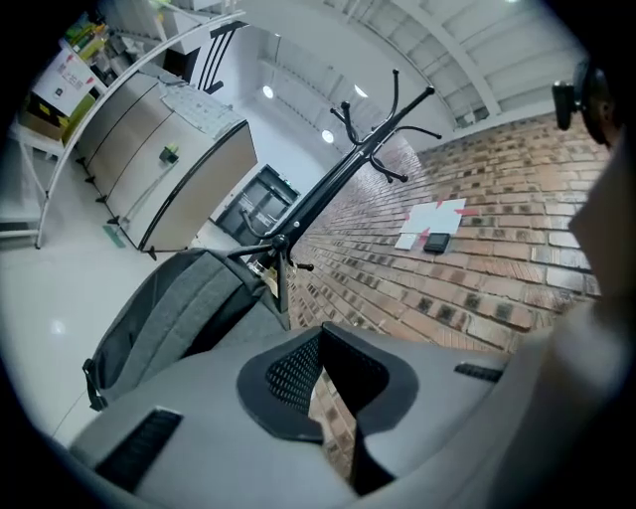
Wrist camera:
Tell me the distance from the viewpoint to point [268, 302].
1: 113 mm 2: 227 mm
Answer: 2
Estimate how far from the lens the coat rack at [338, 180] is.
1: 172 mm 2: 94 mm 3: 51 mm 4: 318 mm
Answer: 4
Give me the depth of point [281, 148].
1: 2170 mm 2: 4756 mm 3: 990 mm
Answer: 2
For this image, determine the depth of point [274, 120].
1: 14768 mm 2: 8036 mm 3: 4372 mm 4: 2379 mm
Answer: 3
